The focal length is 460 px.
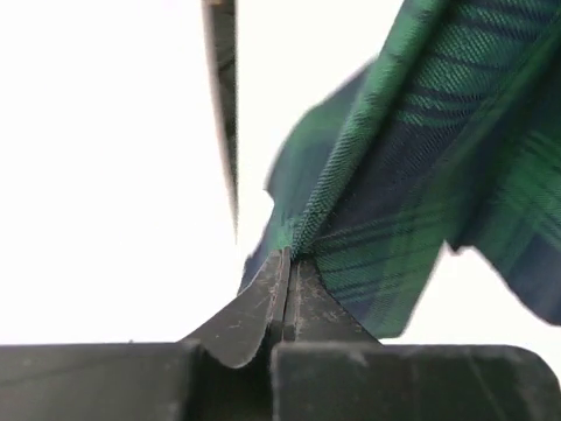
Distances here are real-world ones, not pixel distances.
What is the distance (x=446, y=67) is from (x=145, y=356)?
123 millimetres

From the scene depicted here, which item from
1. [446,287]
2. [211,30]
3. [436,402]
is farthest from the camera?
[211,30]

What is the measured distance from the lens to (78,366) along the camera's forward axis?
0.114ft

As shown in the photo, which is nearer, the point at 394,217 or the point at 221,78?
the point at 394,217

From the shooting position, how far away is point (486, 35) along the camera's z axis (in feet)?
0.409

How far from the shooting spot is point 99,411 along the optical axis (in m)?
0.033

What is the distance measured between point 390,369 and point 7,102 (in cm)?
33.7

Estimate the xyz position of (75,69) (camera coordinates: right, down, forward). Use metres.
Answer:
(-0.143, -0.099, 0.329)

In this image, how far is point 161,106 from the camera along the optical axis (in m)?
0.380

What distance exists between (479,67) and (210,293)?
36.4 centimetres

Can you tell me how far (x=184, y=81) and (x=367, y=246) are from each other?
281mm

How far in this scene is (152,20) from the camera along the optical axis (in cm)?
36.0

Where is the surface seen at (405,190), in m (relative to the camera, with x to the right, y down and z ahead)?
(0.042, -0.007, 0.151)

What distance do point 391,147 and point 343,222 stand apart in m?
0.028

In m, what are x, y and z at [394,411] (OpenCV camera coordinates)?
(0.008, 0.014, 0.031)

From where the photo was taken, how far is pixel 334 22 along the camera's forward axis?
0.303 m

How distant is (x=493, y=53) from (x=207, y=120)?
0.308 metres

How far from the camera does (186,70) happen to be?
1.267 feet

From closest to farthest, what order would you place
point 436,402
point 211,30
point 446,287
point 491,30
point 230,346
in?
point 436,402, point 230,346, point 491,30, point 446,287, point 211,30

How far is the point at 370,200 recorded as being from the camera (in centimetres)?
14.8

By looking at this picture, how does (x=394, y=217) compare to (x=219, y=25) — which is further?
(x=219, y=25)

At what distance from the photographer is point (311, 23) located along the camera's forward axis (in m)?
0.318

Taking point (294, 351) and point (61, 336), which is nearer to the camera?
point (294, 351)
